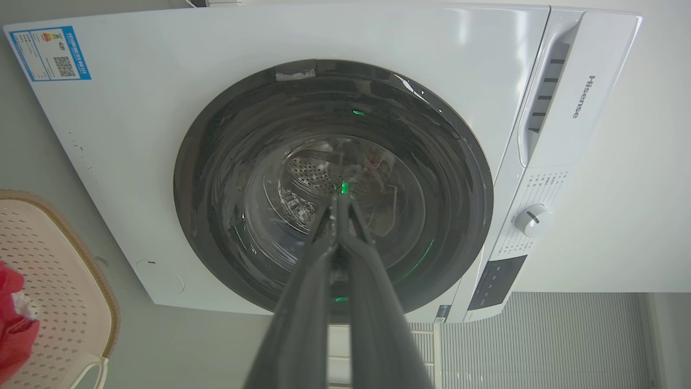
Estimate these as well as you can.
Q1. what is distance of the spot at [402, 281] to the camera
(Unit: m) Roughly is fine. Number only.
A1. 0.49

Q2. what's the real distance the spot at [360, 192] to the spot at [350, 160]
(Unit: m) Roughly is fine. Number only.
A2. 0.07

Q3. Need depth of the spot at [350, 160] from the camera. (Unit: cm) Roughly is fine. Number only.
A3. 45

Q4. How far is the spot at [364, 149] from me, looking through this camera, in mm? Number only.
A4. 421

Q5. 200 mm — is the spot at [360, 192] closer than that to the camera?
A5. No

